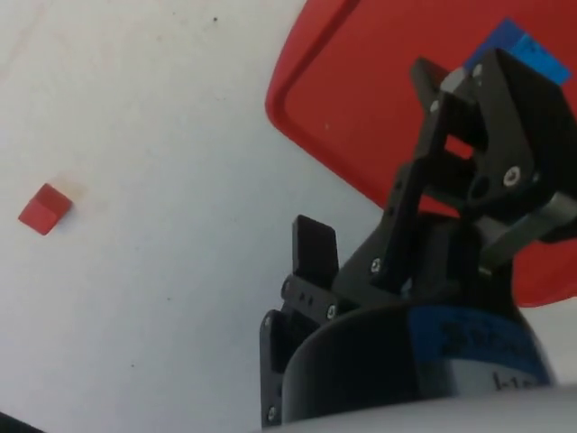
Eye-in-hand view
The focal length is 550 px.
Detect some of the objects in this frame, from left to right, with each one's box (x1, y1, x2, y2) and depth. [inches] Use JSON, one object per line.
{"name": "red cube", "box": [18, 184, 72, 235], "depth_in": 19.4}
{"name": "red tray", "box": [266, 0, 577, 307], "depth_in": 17.9}

